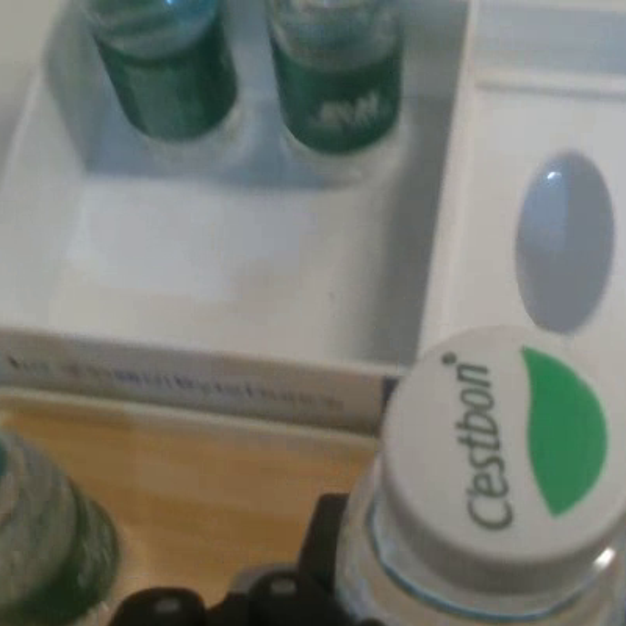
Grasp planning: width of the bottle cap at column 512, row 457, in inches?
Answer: I'd put it at 1.4 in.
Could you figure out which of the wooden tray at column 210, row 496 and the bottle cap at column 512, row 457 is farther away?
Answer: Probably the wooden tray.
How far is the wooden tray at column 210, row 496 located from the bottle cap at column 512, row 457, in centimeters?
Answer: Roughly 31.7 cm.
